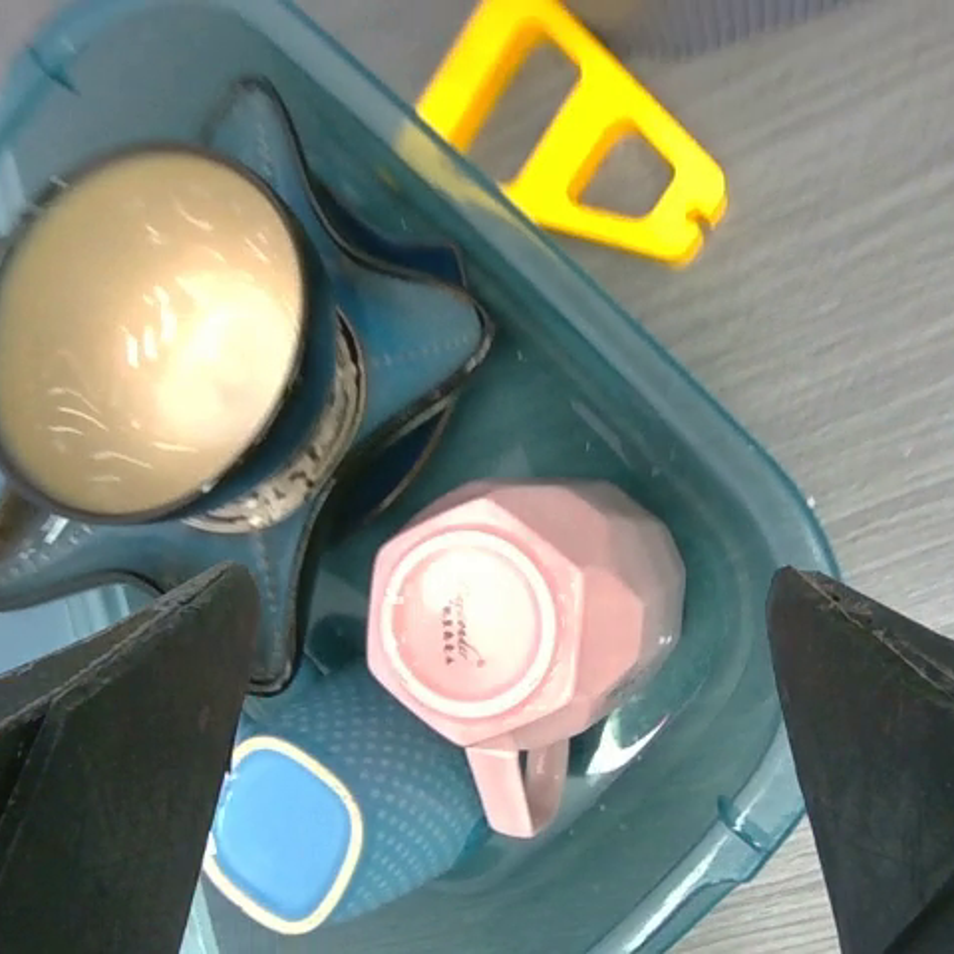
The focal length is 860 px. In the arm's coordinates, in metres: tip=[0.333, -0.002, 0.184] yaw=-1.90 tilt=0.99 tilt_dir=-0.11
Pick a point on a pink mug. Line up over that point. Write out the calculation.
Pink mug: pixel (527, 577)
Where the gripper would land: (623, 572)
Gap right in the image ≈ -0.019 m
Gap up in the image ≈ -0.001 m
Image right, in the arm's axes = (cos(yaw), sin(yaw)) = (cos(-1.90), sin(-1.90)) = (-0.323, -0.946)
Image up, in the arm's axes = (-sin(yaw), cos(yaw)) = (0.946, -0.323)
Move = gap right · image right + gap up · image up = -0.019 · (-0.323, -0.946) + (-0.001) · (0.946, -0.323) = (0.005, 0.018) m
Goal = tip + move = (0.333, -0.002) + (0.005, 0.018) = (0.338, 0.016) m
Length of the move = √(0.005² + 0.018²) = 0.019 m
Already lined up (within 0.02 m)? 0.019 < 0.02, so yes
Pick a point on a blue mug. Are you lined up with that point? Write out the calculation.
Blue mug: pixel (346, 809)
Where the gripper would land: (623, 572)
Gap right in the image ≈ -0.072 m
Gap up in the image ≈ -0.064 m
Image right, in the arm's axes = (cos(yaw), sin(yaw)) = (cos(-1.90), sin(-1.90)) = (-0.323, -0.946)
Image up, in the arm's axes = (-sin(yaw), cos(yaw)) = (0.946, -0.323)
Move = gap right · image right + gap up · image up = -0.072 · (-0.323, -0.946) + (-0.064) · (0.946, -0.323) = (-0.037, 0.089) m
Goal = tip + move = (0.333, -0.002) + (-0.037, 0.089) = (0.296, 0.087) m
Length of the move = √((-0.037)² + 0.089²) = 0.096 m
Lined up (within 0.02 m)? 0.096 ≥ 0.02, so no
